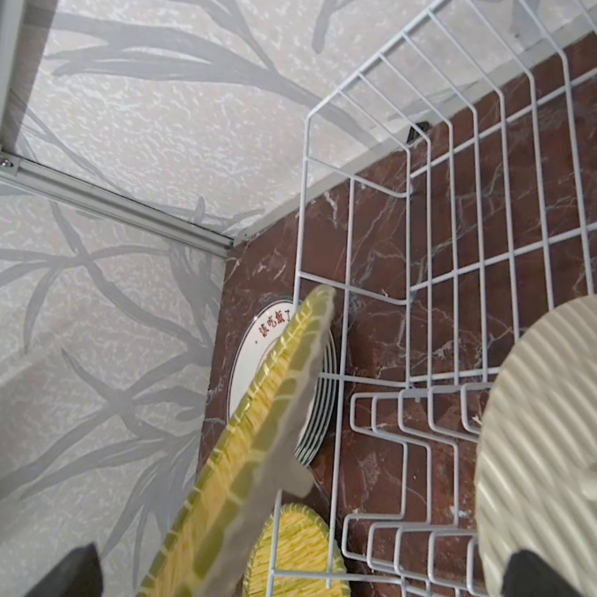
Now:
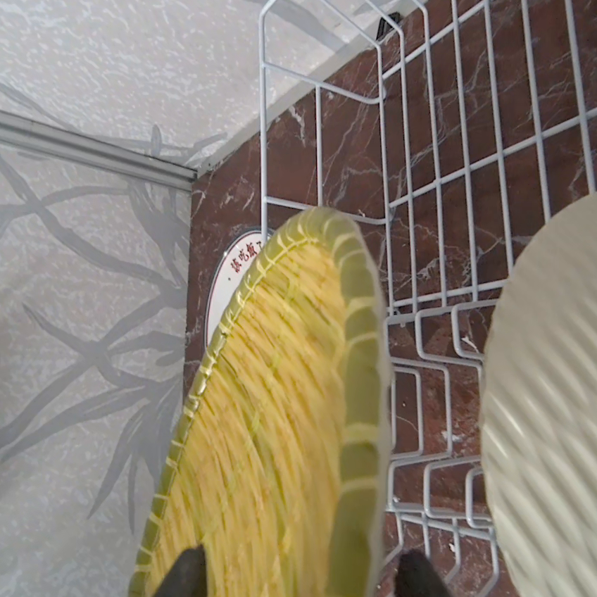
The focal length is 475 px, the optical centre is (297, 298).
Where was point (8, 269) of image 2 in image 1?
[53, 314]
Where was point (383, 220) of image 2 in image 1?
[404, 301]
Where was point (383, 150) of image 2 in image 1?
[407, 239]
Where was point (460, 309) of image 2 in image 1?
[470, 388]
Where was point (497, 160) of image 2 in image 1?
[508, 259]
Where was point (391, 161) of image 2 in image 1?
[414, 249]
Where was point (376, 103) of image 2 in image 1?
[404, 198]
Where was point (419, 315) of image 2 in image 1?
[432, 390]
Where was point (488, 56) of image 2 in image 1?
[504, 168]
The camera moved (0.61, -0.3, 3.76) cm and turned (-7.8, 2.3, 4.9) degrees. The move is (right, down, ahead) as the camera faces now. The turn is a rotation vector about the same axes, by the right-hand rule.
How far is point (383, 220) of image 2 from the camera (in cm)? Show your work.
In image 1: (404, 301)
Lens distortion: small
With the camera's turn undone = (404, 301) rotated by (7.8, -2.3, -4.9) degrees = (382, 228)
Disparity in y = 228 − 220 = 8 px, too small to triangulate
Estimated depth ≈ 42.5 cm
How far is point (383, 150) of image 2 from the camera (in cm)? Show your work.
In image 1: (407, 239)
Lens distortion: small, but non-square pixels can throw off triangulation
Estimated depth ≈ 43.5 cm
